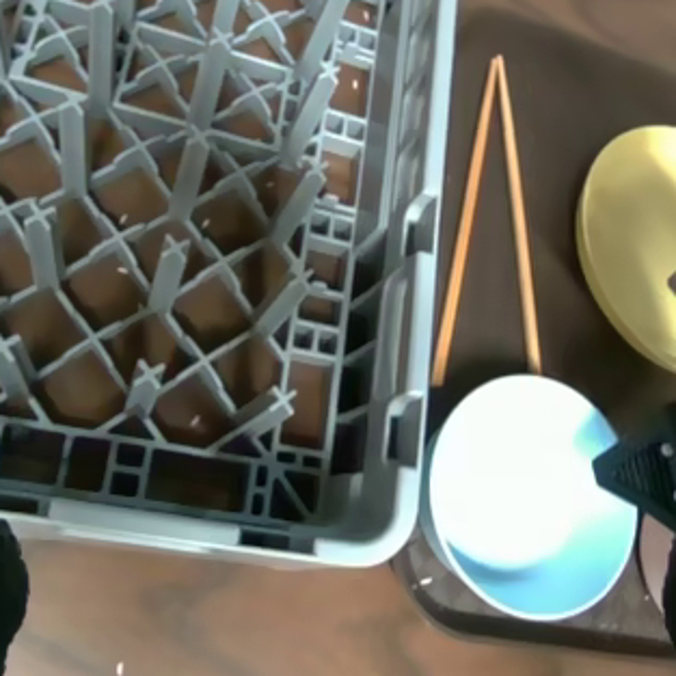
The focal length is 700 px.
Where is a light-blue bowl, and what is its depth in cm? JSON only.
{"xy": [525, 435], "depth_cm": 39.3}
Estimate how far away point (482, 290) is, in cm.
43.0
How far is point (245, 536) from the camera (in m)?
0.267
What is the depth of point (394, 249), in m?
0.340
